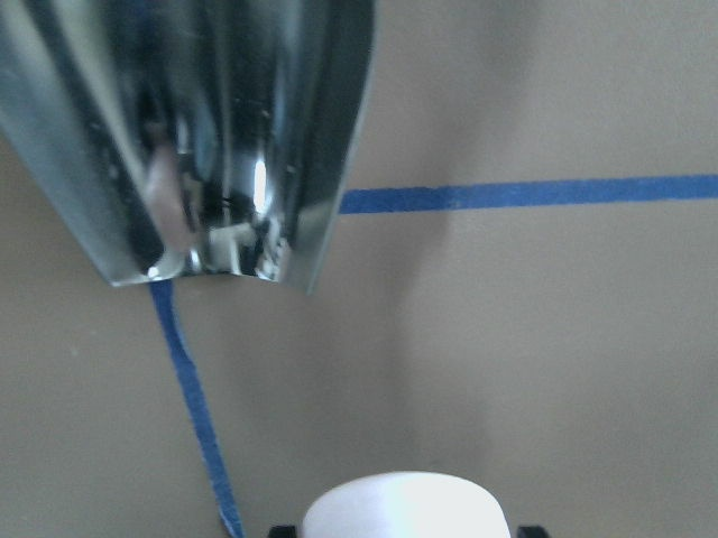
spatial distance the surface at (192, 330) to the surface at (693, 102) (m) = 0.201
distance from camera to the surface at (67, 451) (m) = 0.257
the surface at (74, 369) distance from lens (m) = 0.226
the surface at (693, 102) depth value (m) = 0.168
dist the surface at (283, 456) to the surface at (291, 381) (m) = 0.054
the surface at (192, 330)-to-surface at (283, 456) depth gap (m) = 0.048
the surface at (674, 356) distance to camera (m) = 0.232
